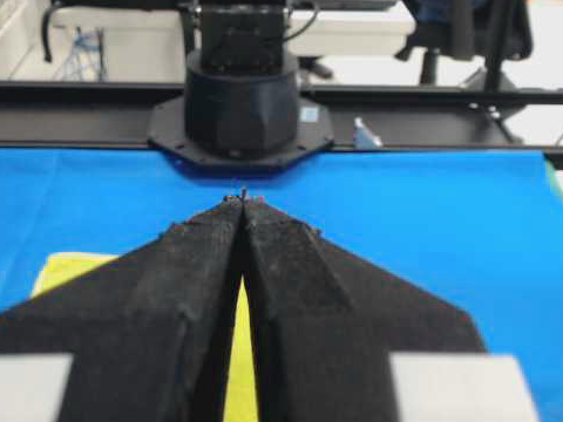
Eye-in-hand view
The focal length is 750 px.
[INFO] depth reading for the surface at (263, 77): 0.767 m
[INFO] the surface at (347, 5) range from camera: 1.346 m
[INFO] measured depth of the surface at (127, 184): 0.757 m
